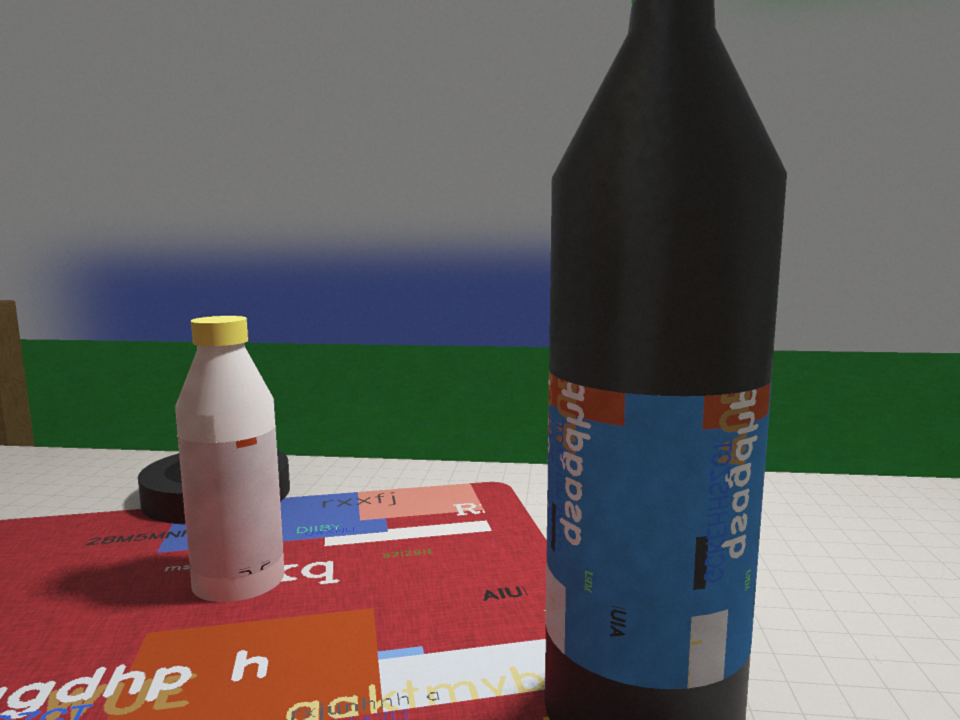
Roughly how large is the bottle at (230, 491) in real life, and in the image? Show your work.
True span ≈ 16.5 cm
Edges: (218, 316), (238, 600)
Span in the image = √((238 - 218)² + (600 - 316)²) = 285 px
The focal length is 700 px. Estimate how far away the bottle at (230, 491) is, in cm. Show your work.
Depth = focal length · true span / span in the image = 700 · 16.5 / 285 = 40.5 cm
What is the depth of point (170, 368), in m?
4.14
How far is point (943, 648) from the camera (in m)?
0.36
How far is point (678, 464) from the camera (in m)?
0.25
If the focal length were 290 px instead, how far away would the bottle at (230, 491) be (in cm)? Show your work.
Depth = focal length · true span / span in the image = 290 · 16.5 / 285 = 16.8 cm
